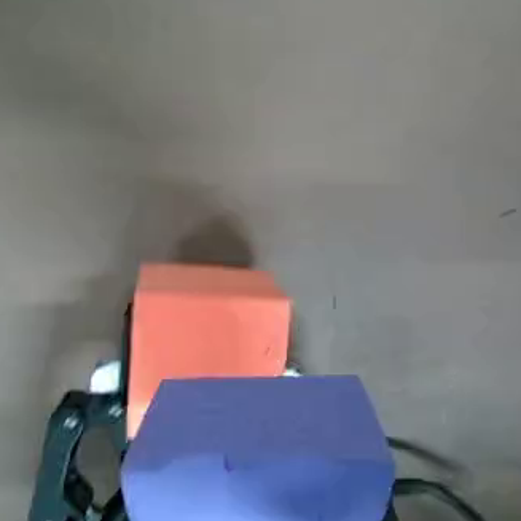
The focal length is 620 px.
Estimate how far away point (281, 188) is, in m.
0.303
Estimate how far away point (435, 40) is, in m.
0.298
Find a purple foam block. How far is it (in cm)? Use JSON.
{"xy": [258, 478], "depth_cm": 12.8}
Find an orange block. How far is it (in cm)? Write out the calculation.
Pixel: (209, 321)
Opposite edges: (130, 349), (286, 358)
Apparent span = sqrt((286 - 130)^2 + (358 - 349)^2) = 156 px
Actual span ≈ 5.3 cm
Depth = focal length * actual span / apparent span = 620 * 5.3 / 156 = 21.1 cm
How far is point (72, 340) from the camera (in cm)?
30.4
